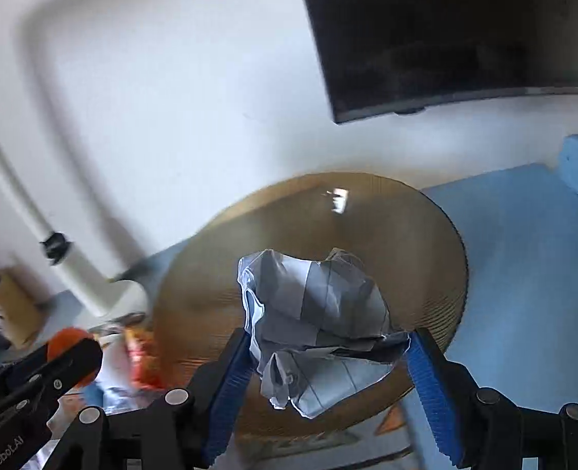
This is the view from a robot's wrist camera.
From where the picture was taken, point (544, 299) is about 21.9 cm away.
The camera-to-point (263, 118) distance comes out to 32.1 cm.
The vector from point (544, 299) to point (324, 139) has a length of 28.4 cm.
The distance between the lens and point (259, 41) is 26.7 cm.
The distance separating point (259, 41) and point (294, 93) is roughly 6.7 cm.
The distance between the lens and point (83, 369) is 12.9 cm.
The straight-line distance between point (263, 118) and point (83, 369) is 28.1 cm.
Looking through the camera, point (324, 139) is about 34.1 cm away.
